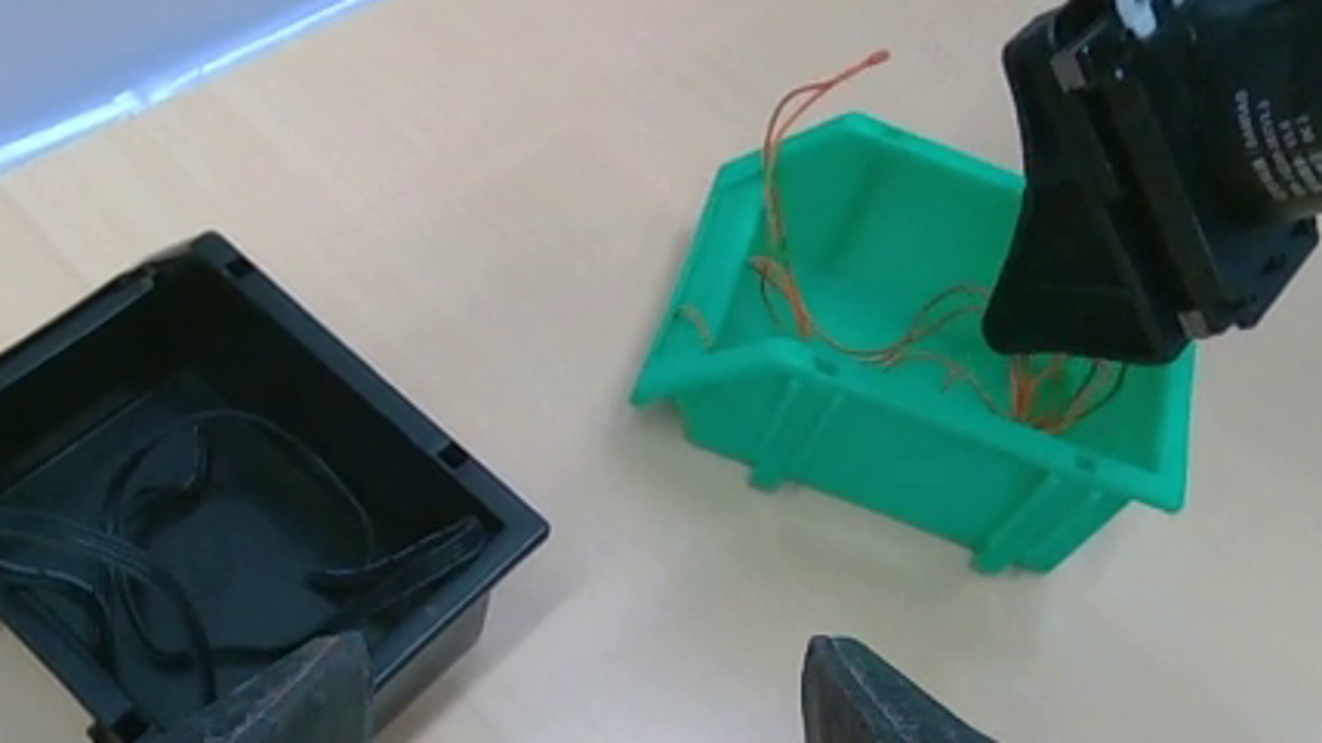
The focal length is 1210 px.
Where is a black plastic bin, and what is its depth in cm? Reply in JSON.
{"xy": [174, 460], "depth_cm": 40.4}
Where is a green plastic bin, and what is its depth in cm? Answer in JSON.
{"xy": [901, 217], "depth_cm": 45.7}
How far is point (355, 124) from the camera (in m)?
0.494
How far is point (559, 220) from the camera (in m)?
0.490
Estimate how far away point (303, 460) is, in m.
0.404
